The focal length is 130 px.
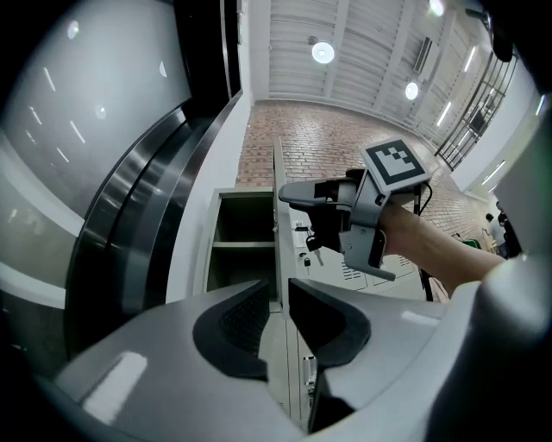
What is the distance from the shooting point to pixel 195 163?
42.1cm

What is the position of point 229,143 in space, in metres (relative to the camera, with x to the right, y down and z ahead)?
(-0.363, -0.598, 0.904)

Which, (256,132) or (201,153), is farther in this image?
(256,132)

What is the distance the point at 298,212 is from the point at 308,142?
1468 millimetres

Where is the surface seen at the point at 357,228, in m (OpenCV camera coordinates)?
(0.091, 0.009, 0.132)

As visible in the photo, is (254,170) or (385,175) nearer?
(385,175)

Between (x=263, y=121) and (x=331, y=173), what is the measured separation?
1.498m

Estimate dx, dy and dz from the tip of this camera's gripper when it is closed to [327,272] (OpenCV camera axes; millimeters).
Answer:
(163, 122, 291)

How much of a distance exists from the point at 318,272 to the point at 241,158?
136.3 centimetres

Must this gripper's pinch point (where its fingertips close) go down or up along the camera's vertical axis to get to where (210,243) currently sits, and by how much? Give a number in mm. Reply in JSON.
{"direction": "down", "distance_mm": 33}

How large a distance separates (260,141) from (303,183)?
167.5 centimetres

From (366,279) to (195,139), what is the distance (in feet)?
2.861

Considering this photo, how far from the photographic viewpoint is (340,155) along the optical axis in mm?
1452

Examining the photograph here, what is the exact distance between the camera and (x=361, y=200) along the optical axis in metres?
0.117

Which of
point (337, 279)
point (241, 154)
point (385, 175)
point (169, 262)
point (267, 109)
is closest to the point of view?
point (385, 175)

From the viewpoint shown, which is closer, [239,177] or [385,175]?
[385,175]

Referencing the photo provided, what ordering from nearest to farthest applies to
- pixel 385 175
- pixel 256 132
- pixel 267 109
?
pixel 385 175, pixel 256 132, pixel 267 109

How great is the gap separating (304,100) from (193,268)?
4108 millimetres

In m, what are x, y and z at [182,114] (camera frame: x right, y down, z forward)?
(-0.546, -0.616, 0.534)

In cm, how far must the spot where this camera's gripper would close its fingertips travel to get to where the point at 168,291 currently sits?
35.7

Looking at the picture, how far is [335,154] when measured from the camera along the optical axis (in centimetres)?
145.8

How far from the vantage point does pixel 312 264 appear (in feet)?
1.358

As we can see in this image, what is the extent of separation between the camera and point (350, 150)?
1541 millimetres

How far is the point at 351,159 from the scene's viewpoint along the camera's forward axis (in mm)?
1437

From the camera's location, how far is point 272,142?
1.513 metres

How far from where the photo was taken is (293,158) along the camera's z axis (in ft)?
4.458

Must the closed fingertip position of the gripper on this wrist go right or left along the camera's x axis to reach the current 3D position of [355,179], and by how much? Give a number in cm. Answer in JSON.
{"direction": "right", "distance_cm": 8.3}
